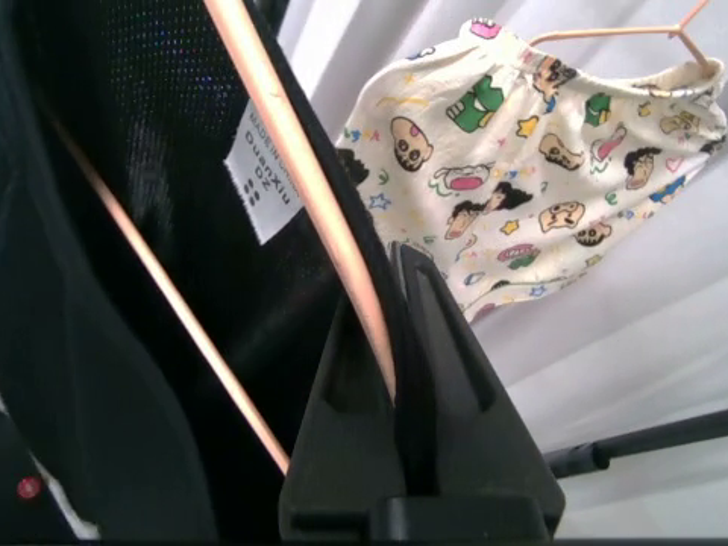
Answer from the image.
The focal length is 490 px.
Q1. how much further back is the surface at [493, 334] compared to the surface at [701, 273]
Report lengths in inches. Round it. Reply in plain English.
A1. By about 14 inches.

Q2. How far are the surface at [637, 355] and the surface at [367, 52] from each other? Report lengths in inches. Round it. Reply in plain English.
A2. Around 35 inches, point to point.

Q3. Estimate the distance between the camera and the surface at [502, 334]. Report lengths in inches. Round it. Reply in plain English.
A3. Its depth is about 46 inches.

